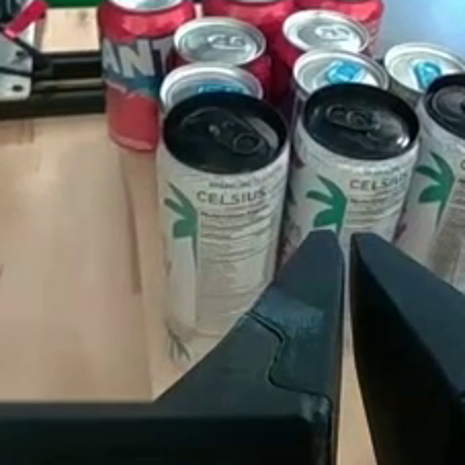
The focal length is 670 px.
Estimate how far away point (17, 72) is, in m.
0.587
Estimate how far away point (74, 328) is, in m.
0.431
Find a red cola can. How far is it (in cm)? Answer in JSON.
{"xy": [224, 41], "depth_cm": 39.6}
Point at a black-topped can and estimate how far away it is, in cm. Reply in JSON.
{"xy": [355, 123], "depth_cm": 30.0}
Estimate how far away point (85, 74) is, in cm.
61.6
